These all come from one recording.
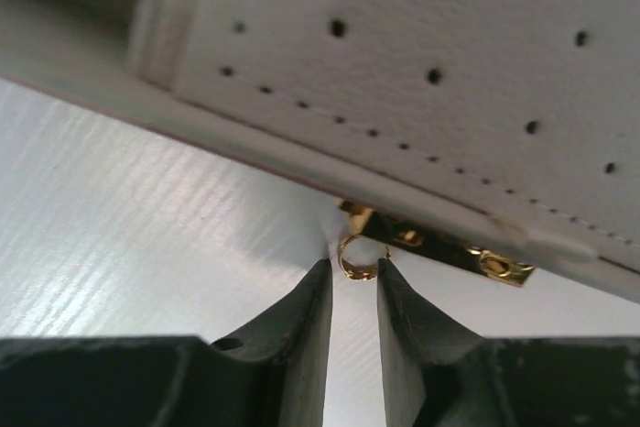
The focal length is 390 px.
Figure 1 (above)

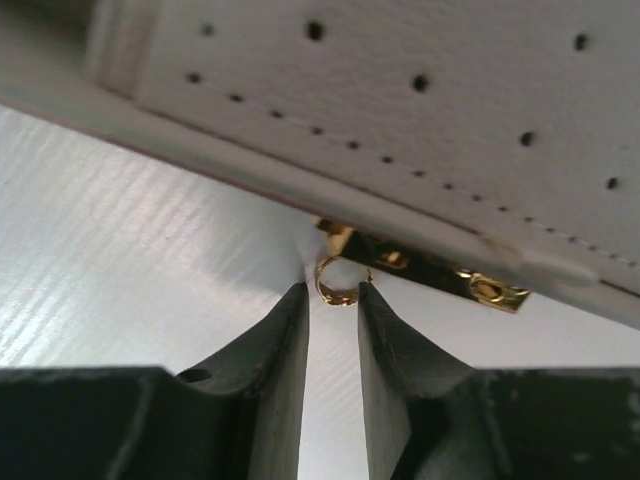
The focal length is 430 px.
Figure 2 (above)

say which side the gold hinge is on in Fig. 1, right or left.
right
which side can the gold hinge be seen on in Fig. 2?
right
